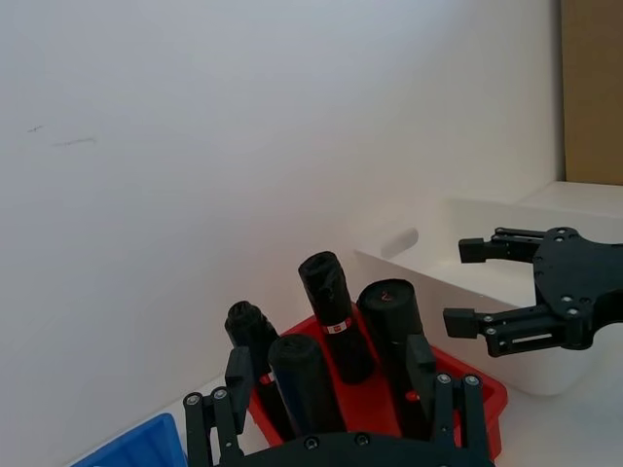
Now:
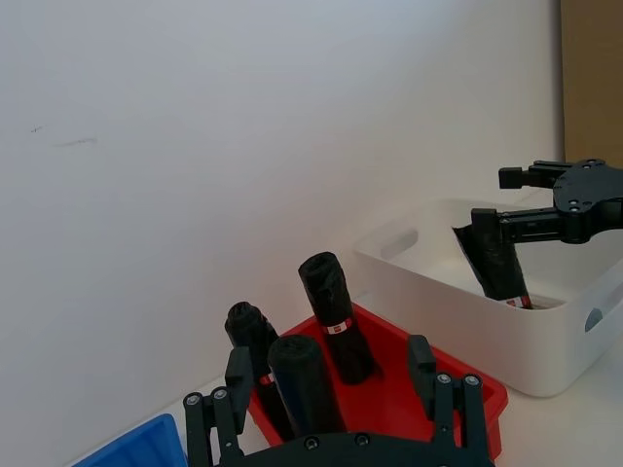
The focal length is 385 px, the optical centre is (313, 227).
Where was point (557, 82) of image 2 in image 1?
[558, 81]
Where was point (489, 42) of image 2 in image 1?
[490, 41]
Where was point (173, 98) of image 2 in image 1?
[173, 97]
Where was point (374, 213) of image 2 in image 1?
[374, 212]
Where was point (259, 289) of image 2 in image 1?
[259, 288]
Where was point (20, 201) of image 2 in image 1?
[20, 200]
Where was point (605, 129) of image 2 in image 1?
[607, 128]
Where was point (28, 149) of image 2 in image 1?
[28, 148]
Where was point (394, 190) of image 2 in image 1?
[395, 189]
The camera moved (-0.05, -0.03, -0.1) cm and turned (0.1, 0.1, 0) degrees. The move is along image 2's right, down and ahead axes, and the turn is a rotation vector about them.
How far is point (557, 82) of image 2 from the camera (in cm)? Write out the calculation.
Same point in image 1: (558, 81)
Lens distortion: small
Corrected for the turn = (558, 81) rotated by (-0.1, -0.1, 0) degrees = (557, 82)
Shift in x = 557 - 557 = 0 px, too small to triangulate
Estimated depth ≈ 77.3 cm
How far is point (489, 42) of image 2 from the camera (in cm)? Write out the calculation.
Same point in image 1: (490, 41)
Lens distortion: small
Corrected for the turn = (490, 41) rotated by (-0.1, -0.1, 0) degrees = (489, 42)
Shift in x = 489 - 489 = 0 px, too small to triangulate
Estimated depth ≈ 66.9 cm
